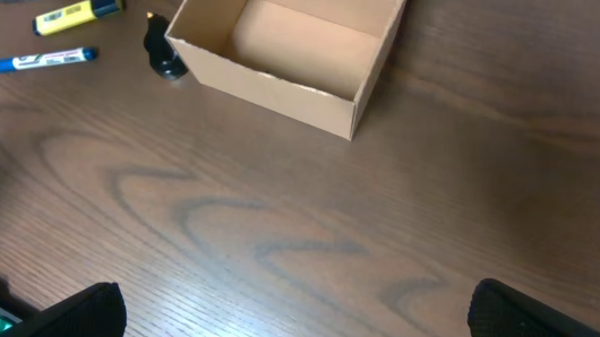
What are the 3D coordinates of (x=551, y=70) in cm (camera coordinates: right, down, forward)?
(27.6, -10.7, 40.6)

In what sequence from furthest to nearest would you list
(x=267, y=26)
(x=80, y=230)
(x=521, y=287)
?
(x=267, y=26), (x=80, y=230), (x=521, y=287)

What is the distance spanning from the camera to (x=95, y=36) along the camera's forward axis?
1.518ft

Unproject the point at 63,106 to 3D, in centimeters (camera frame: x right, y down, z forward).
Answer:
(-28.9, -7.5, 44.2)

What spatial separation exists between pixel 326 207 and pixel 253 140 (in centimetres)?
11.1

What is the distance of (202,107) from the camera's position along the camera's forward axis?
427 mm

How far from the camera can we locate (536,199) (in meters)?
0.375

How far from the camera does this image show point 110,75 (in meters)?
0.447

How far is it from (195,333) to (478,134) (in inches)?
14.25

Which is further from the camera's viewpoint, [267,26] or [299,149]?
[267,26]

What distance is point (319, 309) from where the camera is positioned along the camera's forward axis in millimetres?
365

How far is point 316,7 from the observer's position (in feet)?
1.404

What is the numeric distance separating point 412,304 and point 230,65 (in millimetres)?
289

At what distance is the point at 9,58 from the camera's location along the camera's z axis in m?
0.450

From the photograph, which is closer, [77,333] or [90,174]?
[77,333]

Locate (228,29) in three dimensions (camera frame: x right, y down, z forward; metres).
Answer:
(-0.086, -0.166, 0.440)

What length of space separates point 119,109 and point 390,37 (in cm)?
31.8

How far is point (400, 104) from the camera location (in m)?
0.410

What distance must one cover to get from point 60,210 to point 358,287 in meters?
0.342

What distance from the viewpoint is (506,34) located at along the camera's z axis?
42.0 cm

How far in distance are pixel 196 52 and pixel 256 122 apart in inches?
4.13

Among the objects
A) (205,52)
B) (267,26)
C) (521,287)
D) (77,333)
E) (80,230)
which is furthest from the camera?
(267,26)
